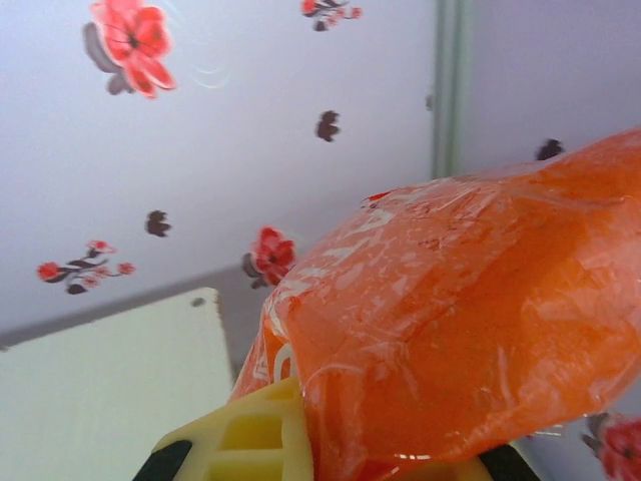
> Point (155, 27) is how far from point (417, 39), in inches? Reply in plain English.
Measured point to point, point (417, 39) and point (155, 27) are 12.2 inches apart.
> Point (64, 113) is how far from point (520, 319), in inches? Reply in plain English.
Measured point to point, point (520, 319) and point (64, 113) are 20.5 inches apart.
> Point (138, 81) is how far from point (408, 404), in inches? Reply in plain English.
Measured point to point, point (408, 404) and point (138, 81) are 19.2 inches apart.
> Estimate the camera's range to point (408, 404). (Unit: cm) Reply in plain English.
Seen from the camera, point (408, 404) lies at a depth of 6.1 centimeters.
